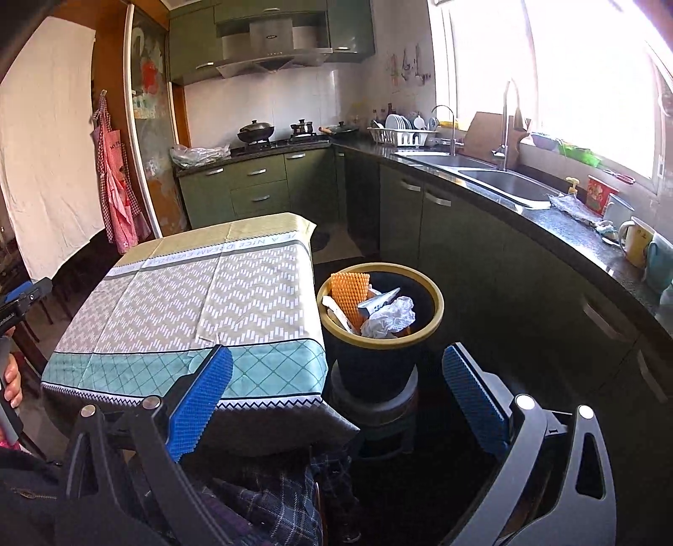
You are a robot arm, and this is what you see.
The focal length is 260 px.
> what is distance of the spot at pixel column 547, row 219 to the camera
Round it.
Roughly 49 centimetres from the viewpoint.
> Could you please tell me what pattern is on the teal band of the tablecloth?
A crisscross diamond pattern
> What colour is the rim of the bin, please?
The rim of the bin is a golden yellow.
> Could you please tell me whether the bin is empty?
No, the bin has some rubbish in it.
